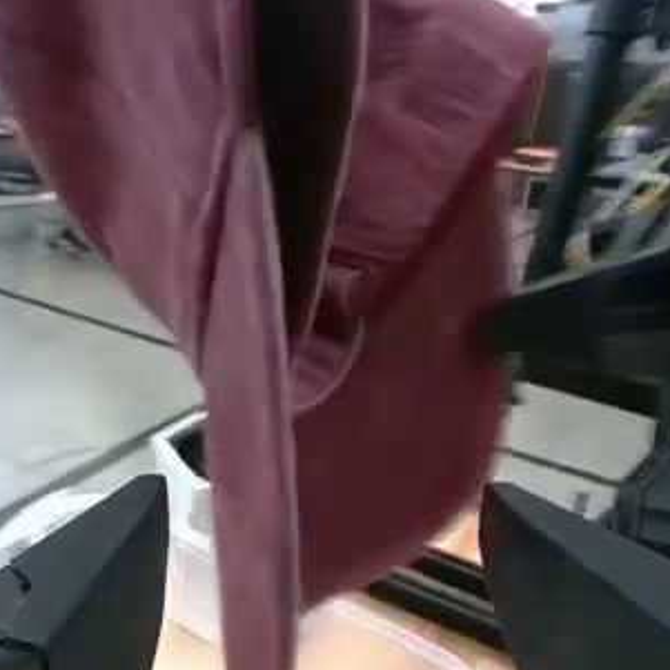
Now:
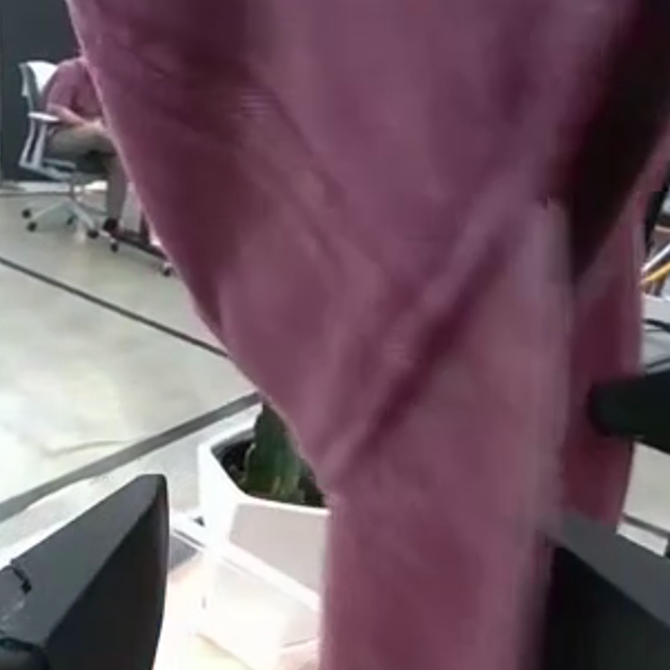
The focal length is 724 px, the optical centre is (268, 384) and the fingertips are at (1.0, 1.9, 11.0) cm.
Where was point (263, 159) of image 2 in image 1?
[118, 132]
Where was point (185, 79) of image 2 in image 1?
[53, 73]
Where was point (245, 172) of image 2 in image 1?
[111, 144]
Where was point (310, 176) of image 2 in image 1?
[136, 144]
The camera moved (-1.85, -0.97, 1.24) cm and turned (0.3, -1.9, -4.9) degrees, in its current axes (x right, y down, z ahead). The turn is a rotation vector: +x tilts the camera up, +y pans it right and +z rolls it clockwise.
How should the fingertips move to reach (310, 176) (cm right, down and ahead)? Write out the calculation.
Match in image 1: (136, 144)
Lens distortion: small
Corrected for the turn = (136, 144) rotated by (-0.3, 1.9, 4.9) degrees = (181, 140)
Disparity in x = 181 − 310 = -129 px
Pixels from centre = 181 − 268 = -87 px
Depth = (focal length × move right − pixels from centre × move ahead) / disparity = (724 × (-1.85) − (-87) × 1.24) / (-129) = (-1339.4 − (-107.88)) / (-129) = -1231.52 / (-129) = 9.5 cm
Right of the camera = (x − centre x) × depth / focal length = (310 − 268) × 9.5 / 724 = 0.6 cm
Down from the camera = (y − centre y) × depth / focal length = (176 − 384) × 9.5 / 724 = -2.7 cm
Offset = (right, down, depth) − fingertips = (0.6, -2.7, 9.5) − (1.0, 1.9, 11.0) = (-0.4, -4.6, -1.5) cm
Between the fingers? no
